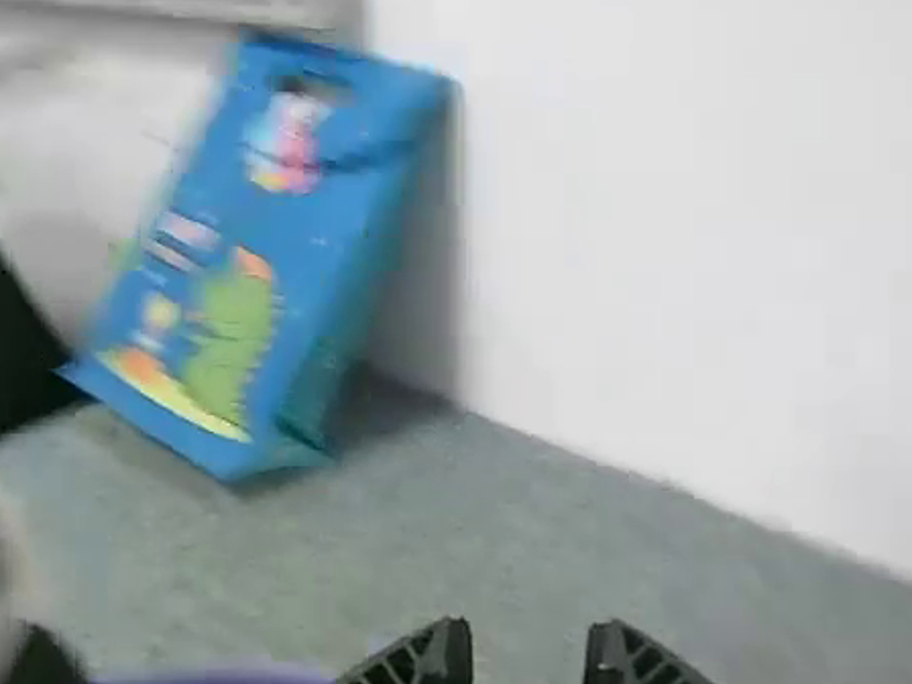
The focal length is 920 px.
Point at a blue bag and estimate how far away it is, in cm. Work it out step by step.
Pixel: (257, 253)
Endpoints: (174, 451), (386, 59)
Apparent size = sqrt((386 - 174)^2 + (451 - 59)^2) = 446 px
Actual size ≈ 26.0 cm
Depth = focal length * actual size / apparent size = 920 * 26.0 / 446 = 53.6 cm
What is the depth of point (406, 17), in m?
0.526
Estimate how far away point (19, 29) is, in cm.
81.7
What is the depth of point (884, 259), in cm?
40.9
